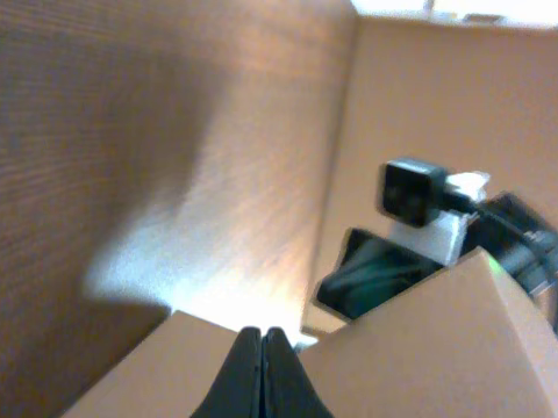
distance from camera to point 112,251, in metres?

0.20 metres

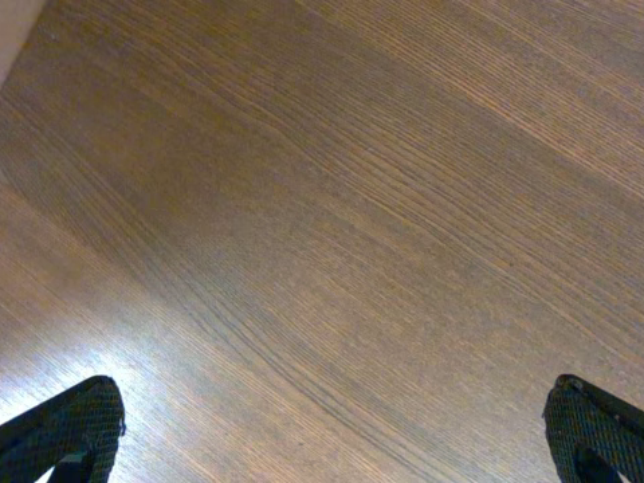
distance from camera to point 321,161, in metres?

0.36 metres

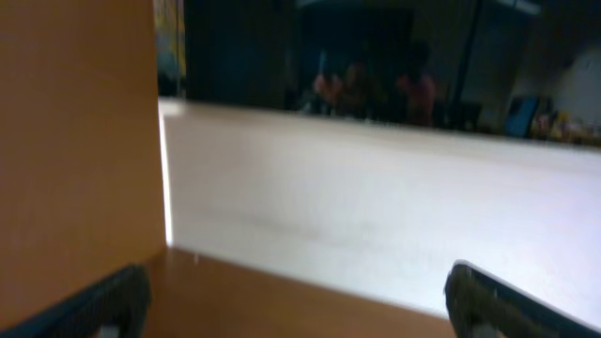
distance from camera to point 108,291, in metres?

0.07 metres

